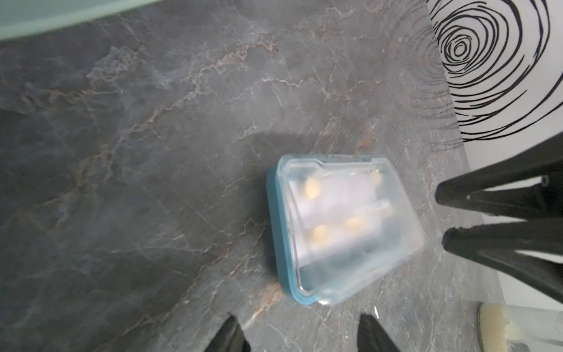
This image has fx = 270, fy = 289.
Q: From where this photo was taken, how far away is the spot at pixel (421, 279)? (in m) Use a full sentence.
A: Measured from the camera, the spot at pixel (421, 279) is 0.245 m away.
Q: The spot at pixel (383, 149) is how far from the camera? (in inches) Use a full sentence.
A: The spot at pixel (383, 149) is at a depth of 9.2 in.
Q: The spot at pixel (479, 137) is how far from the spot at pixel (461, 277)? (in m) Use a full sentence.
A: The Euclidean distance from the spot at pixel (461, 277) to the spot at pixel (479, 137) measures 0.250 m.
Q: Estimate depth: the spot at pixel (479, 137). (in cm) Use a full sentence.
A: The spot at pixel (479, 137) lies at roughly 44.0 cm from the camera.
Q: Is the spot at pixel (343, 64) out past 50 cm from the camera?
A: No.
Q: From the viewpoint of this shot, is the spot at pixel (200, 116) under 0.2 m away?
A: Yes.
